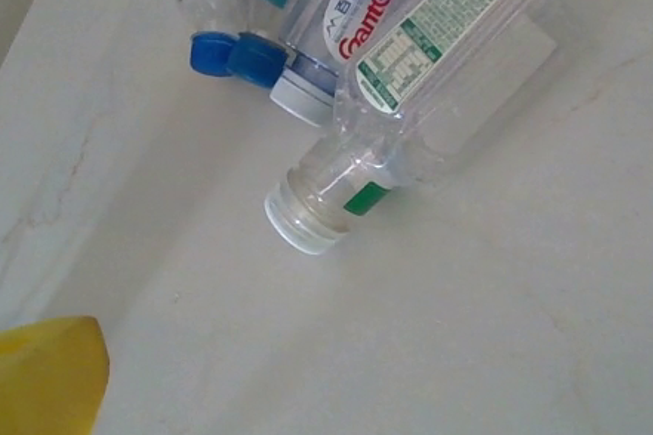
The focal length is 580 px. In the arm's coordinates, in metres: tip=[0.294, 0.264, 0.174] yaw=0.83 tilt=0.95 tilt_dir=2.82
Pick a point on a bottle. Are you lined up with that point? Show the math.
Bottle: pixel (474, 40)
Spot straight below the gripper: (595, 358)
Gap right in the picture ~ -0.021 m
Gap up in the picture ~ 0.116 m
Picture right, in the arm's axes = (cos(yaw), sin(yaw)) = (cos(0.83), sin(0.83)) = (0.675, 0.738)
Picture up, in the arm's axes = (-sin(yaw), cos(yaw)) = (-0.738, 0.675)
Move = gap right * picture right + gap up * picture up = -0.021 * (0.675, 0.738) + 0.116 * (-0.738, 0.675) = (-0.100, 0.063) m
Goal = tip + move = (0.294, 0.264) + (-0.100, 0.063) = (0.194, 0.327) m
Distance to move = sqrt((-0.100)**2 + 0.063**2) = 0.118 m
Lined up (within 0.02 m)? 0.118 >= 0.02, so no
